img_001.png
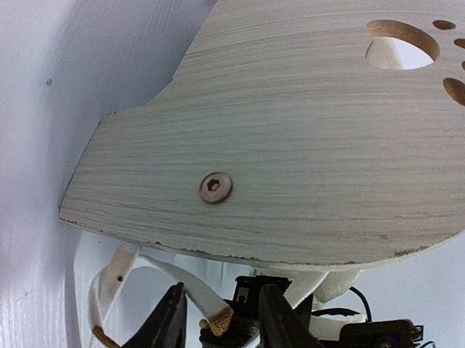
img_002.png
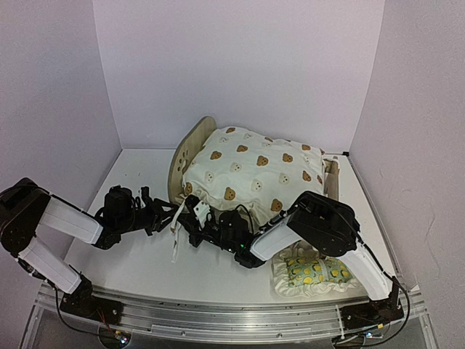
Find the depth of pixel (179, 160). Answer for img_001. Approx. 0.101m
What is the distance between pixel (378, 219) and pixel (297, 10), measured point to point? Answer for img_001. Approx. 0.141m
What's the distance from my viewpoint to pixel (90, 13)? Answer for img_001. Approx. 0.129m
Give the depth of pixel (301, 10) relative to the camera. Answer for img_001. Approx. 0.133m
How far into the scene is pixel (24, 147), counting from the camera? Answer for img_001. Approx. 0.099m
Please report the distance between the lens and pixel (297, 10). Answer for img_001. Approx. 0.135m
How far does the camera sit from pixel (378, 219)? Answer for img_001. Approx. 0.060m
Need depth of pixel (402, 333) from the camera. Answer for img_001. Approx. 0.099m
